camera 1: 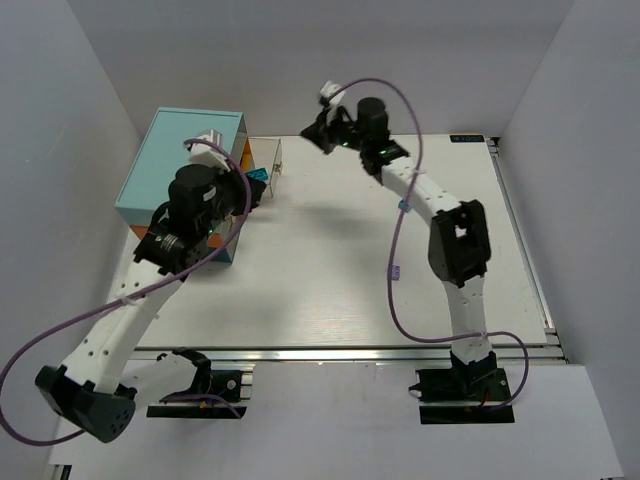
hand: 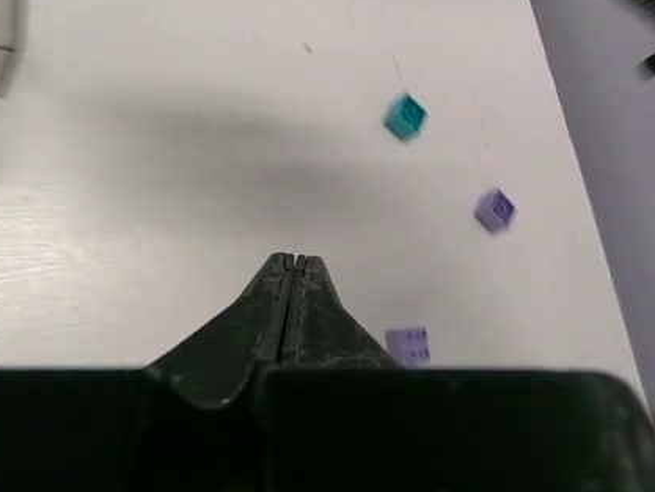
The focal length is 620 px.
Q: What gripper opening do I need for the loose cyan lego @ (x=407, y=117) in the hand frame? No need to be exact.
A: around 41 millimetres
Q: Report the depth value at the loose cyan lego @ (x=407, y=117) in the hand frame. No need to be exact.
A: around 613 millimetres
